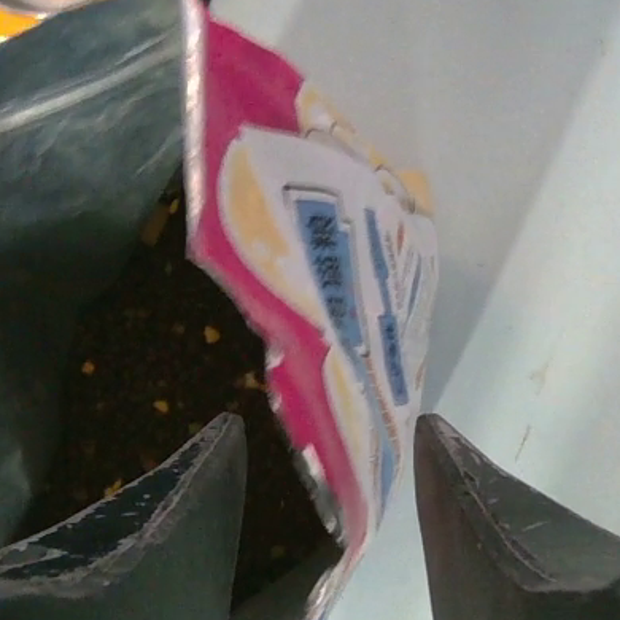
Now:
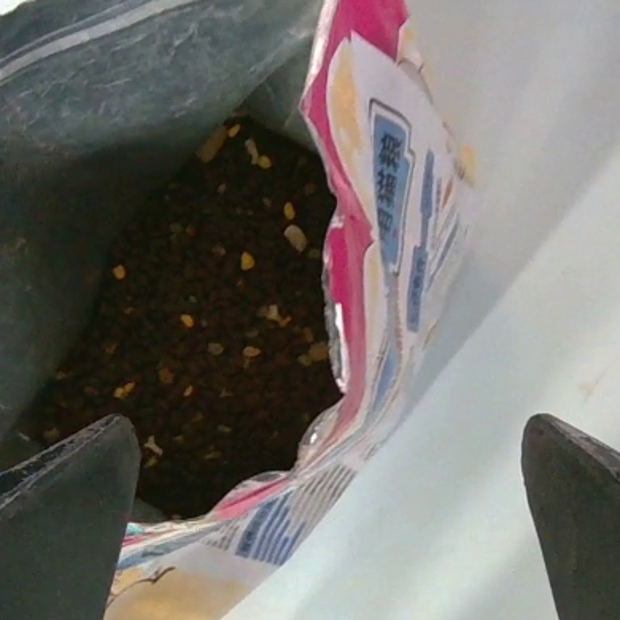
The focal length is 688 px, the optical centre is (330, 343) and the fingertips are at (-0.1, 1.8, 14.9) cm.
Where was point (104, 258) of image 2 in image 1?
[64, 358]
